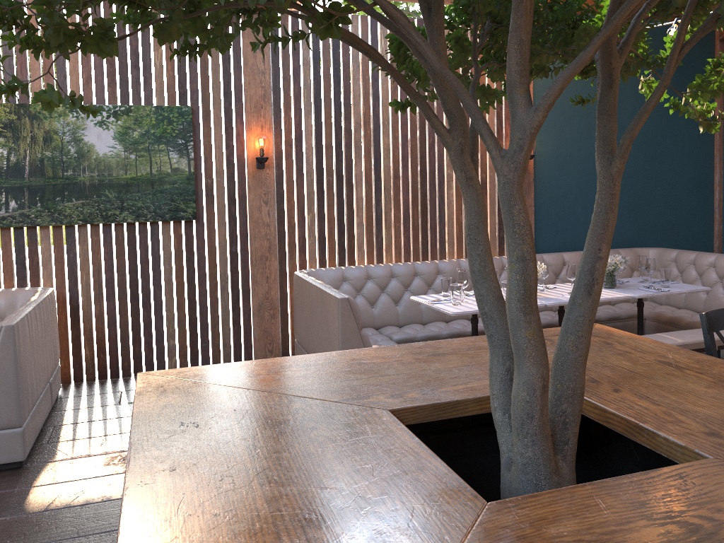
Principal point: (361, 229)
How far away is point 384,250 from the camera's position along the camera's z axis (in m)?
6.14

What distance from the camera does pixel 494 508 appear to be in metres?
1.10

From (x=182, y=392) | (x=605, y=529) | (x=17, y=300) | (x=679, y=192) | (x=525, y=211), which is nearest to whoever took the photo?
(x=605, y=529)

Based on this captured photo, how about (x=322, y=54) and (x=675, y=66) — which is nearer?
(x=675, y=66)

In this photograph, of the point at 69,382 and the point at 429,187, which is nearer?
the point at 69,382

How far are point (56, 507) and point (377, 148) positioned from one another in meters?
4.00

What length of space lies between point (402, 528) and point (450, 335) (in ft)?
14.9

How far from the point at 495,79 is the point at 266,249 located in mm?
3885

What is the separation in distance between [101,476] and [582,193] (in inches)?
213

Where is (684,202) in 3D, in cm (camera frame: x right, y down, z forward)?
(376, -31, 730)

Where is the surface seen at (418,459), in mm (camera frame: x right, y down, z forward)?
(119, 482, 1308)

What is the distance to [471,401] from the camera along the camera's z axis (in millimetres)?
1687

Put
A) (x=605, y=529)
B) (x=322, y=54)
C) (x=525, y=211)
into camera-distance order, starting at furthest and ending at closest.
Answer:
(x=322, y=54) → (x=525, y=211) → (x=605, y=529)

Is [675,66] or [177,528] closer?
[177,528]

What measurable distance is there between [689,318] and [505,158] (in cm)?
537

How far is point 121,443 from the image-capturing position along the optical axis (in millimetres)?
3984

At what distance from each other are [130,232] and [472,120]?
15.4 ft

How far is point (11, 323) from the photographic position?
360 cm

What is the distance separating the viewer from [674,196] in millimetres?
7245

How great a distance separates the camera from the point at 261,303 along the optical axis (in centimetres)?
577

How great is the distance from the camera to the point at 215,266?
18.5ft

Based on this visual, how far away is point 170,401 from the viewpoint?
5.64 ft

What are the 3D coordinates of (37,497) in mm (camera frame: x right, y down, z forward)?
(-1707, 1411, 3294)
